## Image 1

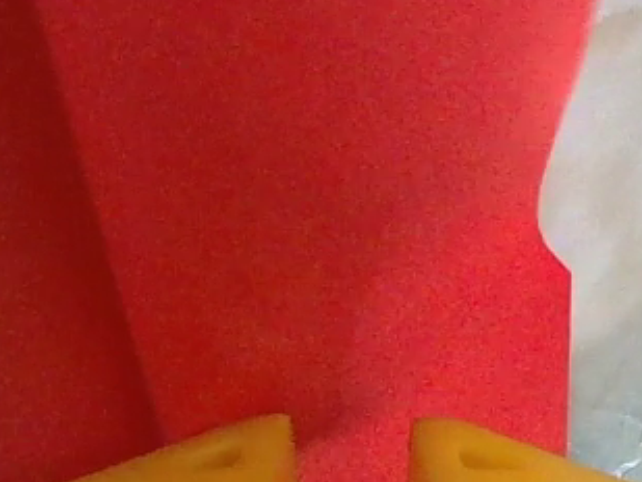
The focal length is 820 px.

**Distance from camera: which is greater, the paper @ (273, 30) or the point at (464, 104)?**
The point at (464, 104).

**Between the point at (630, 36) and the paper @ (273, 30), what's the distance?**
7.1 centimetres.

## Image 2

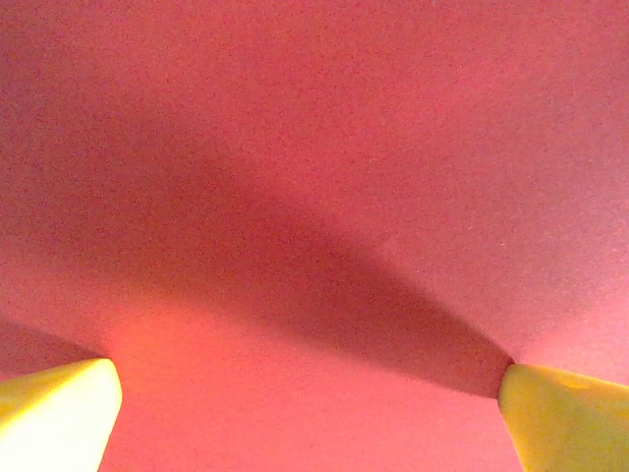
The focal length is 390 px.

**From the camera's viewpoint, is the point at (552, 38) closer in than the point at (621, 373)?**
Yep.

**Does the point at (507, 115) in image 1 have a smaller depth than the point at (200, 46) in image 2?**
Nope.

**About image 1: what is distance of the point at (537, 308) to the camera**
13.3 centimetres.

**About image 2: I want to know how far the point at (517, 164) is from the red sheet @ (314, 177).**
3.7 centimetres.

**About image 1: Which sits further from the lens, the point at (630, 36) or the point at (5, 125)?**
The point at (630, 36).

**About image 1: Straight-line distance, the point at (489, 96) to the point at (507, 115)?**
0.6 centimetres.

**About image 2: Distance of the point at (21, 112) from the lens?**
6.7 centimetres.

